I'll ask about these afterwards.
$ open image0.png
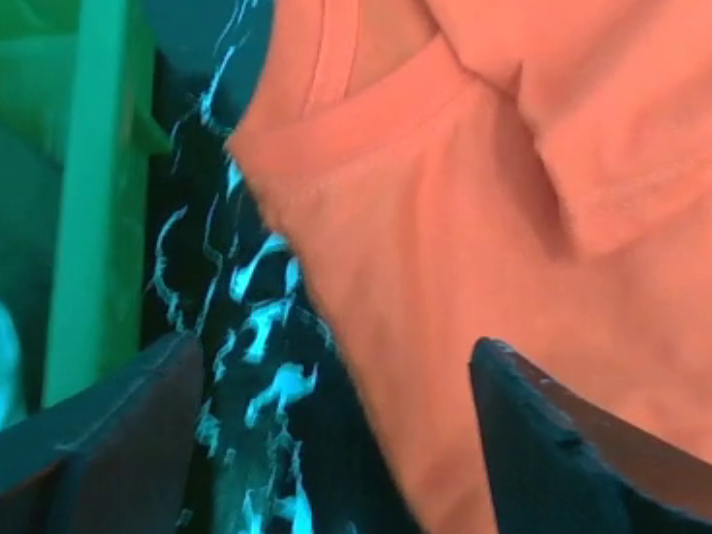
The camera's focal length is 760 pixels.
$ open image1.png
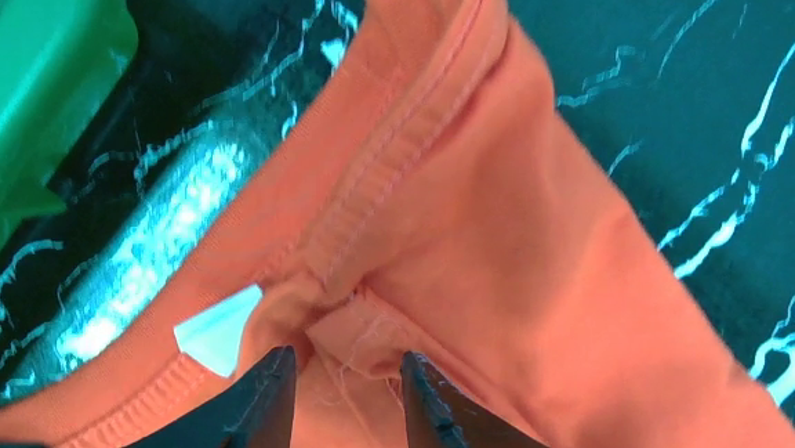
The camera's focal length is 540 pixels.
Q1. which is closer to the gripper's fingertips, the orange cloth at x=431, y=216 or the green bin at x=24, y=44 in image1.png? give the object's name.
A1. The orange cloth.

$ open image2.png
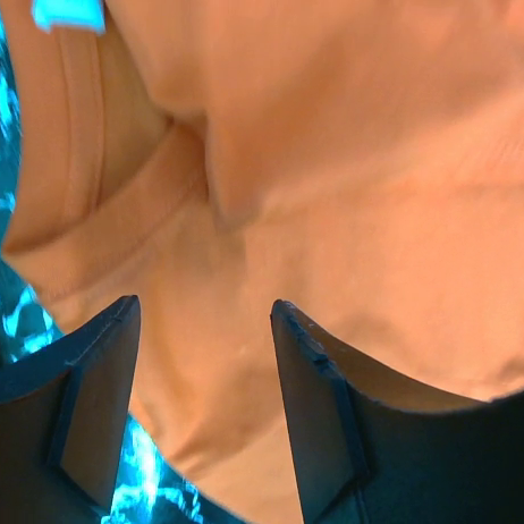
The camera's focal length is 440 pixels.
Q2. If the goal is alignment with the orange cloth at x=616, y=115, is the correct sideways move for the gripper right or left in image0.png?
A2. Right.

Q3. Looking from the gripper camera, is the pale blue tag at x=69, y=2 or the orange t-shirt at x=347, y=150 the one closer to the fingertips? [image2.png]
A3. The orange t-shirt.

